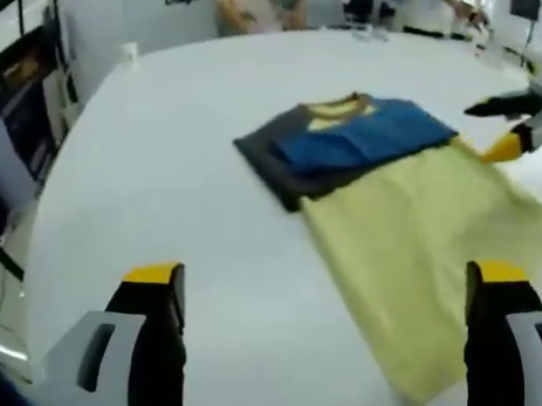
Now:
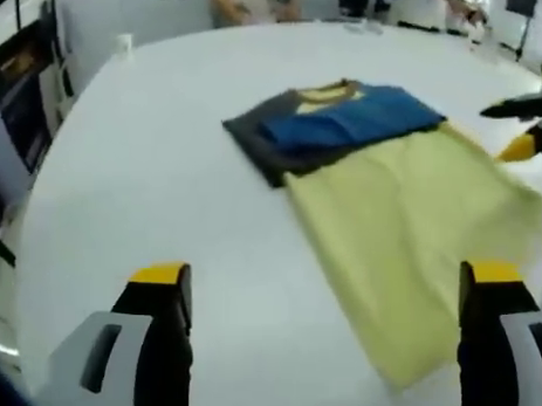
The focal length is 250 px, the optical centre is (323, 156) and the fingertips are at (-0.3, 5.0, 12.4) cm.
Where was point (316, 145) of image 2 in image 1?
[331, 166]
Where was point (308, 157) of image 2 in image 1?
[323, 179]
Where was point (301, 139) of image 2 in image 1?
[315, 160]
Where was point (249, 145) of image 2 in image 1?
[262, 165]
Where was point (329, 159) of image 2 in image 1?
[344, 181]
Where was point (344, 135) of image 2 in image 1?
[357, 153]
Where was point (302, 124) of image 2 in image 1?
[315, 143]
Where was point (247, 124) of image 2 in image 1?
[259, 143]
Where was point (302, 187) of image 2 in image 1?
[318, 211]
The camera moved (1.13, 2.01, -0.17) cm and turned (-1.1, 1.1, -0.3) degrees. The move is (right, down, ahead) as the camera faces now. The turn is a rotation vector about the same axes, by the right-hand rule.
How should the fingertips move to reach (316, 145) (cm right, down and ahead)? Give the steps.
Match in image 1: (331, 166)
Lens distortion: small
With the camera's turn undone = (331, 166) rotated by (1.1, -1.1, 0.3) degrees = (326, 161)
Disparity in y = 161 - 145 = 16 px
Pixels from centre = 161 - 156 = 5 px
Depth = (focal length * move down - pixels from centre * move ahead) / disparity = (250 * 2.01 - 5 * (-0.17)) / 16 = (502.5 - (-0.85)) / 16 = 503.35 / 16 = 31.5 cm
Right of the camera = (x - centre x) * depth / focal length = (316 - 323) * 31.5 / 250 = -0.9 cm
Down from the camera = (y - centre y) * depth / focal length = (145 - 156) * 31.5 / 250 = -1.4 cm
Offset = (right, down, depth) - fingertips = (-0.9, -1.4, 31.5) - (-0.3, 5.0, 12.4) = (-0.6, -6.4, 19.1) cm
If I closed now, would that point be between the fingertips? no
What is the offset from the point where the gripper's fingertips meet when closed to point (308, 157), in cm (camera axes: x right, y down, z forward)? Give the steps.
Match in image 1: (323, 179)
Lens distortion: small
With the camera's turn undone = (323, 179) rotated by (1.1, -1.1, 0.3) degrees = (318, 174)
Disparity in y = 174 - 157 = 17 px
Pixels from centre = 174 - 156 = 18 px
Depth = (focal length * move down - pixels from centre * move ahead) / disparity = (250 * 2.01 - 18 * (-0.17)) / 17 = (502.5 - (-3.06)) / 17 = 505.56 / 17 = 29.7 cm
Right of the camera = (x - centre x) * depth / focal length = (308 - 323) * 29.7 / 250 = -1.8 cm
Down from the camera = (y - centre y) * depth / focal length = (157 - 156) * 29.7 / 250 = 0.1 cm
Offset = (right, down, depth) - fingertips = (-1.8, 0.1, 29.7) - (-0.3, 5.0, 12.4) = (-1.5, -4.9, 17.3) cm
If I closed now, would that point be between the fingertips? no
